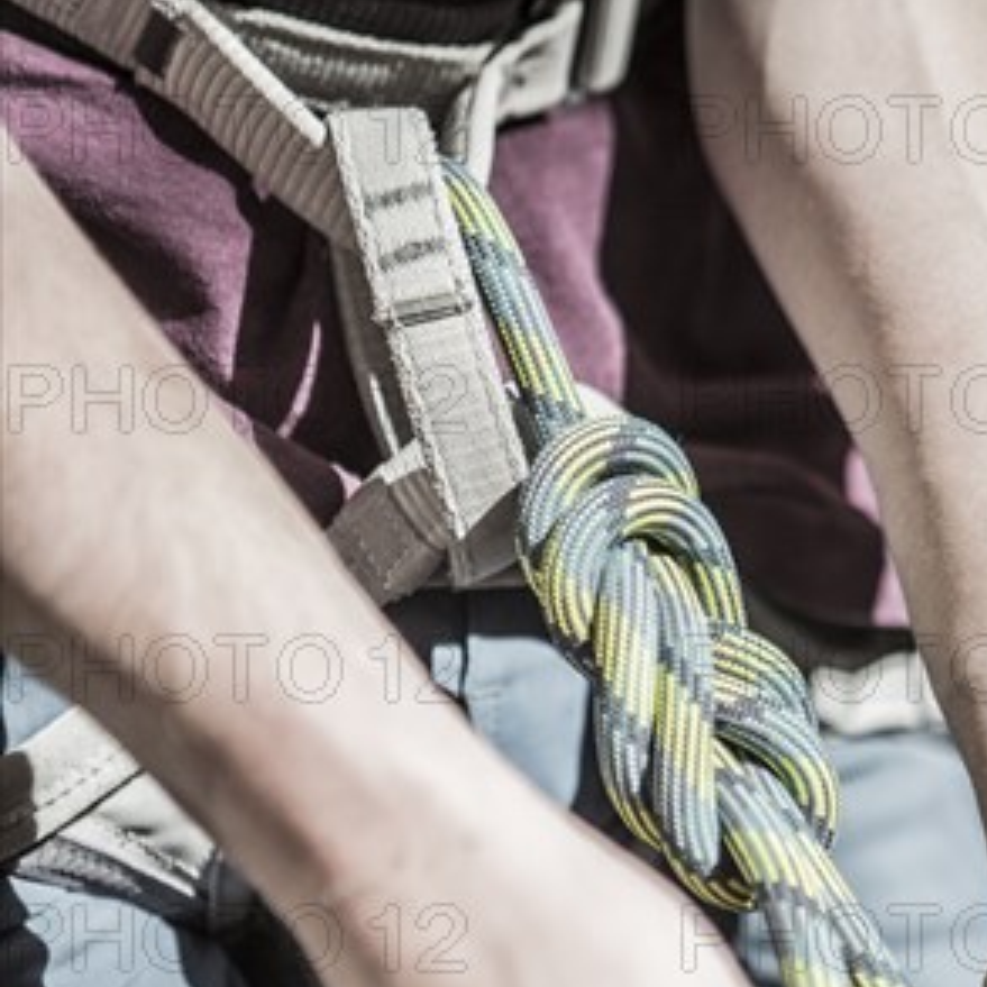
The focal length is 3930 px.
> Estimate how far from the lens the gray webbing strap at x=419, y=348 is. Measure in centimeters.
87.1 centimetres
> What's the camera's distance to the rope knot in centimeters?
80.9 centimetres
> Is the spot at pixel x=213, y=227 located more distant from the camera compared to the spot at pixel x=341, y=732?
yes
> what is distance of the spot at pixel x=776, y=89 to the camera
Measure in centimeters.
98.1 centimetres
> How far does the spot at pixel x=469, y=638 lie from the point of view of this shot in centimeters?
95.4 centimetres
